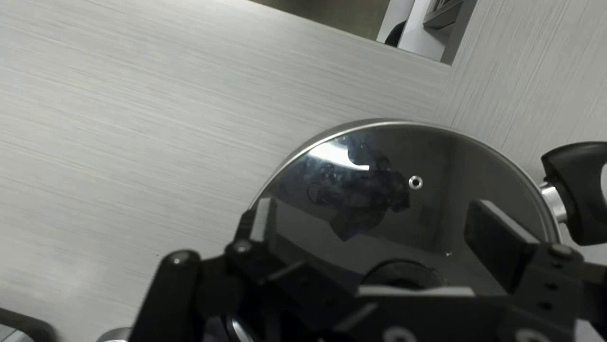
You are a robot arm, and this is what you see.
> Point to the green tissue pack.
Not in the image
> What's the range from the camera to the lid at pixel <379, 190>? Answer in cm.
24.2 cm
> Give a pixel on a pot side handle, and its distance along the optical axis in cm.
<576, 190>, 24.6 cm
> Need the closer of the surface at <94, 199> and the surface at <369, 322> to the camera.
The surface at <369, 322>
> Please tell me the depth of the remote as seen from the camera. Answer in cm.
Remote not visible
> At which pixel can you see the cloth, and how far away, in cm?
No cloth visible
